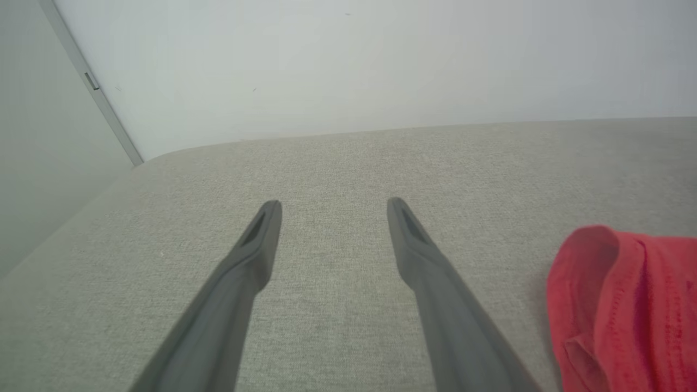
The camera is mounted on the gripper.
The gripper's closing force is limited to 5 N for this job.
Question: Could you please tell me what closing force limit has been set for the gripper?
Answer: The closing force limit is 5 N.

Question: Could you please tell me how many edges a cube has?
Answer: A cube has 12 edges.

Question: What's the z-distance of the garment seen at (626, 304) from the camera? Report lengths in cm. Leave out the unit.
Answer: 12.1

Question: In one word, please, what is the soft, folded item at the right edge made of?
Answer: Fabric

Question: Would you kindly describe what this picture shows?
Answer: Two grey gripper fingers reach over a plain grey surface with pale walls behind it and a folded red cloth item at the right.

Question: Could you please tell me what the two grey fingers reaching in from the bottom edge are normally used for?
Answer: Gripping and picking up objects

